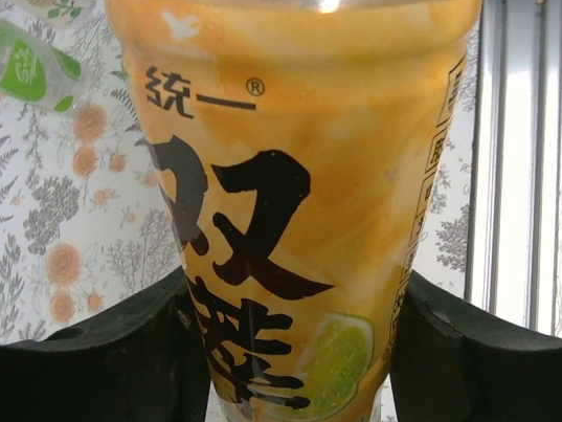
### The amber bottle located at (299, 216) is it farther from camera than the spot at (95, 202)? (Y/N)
N.

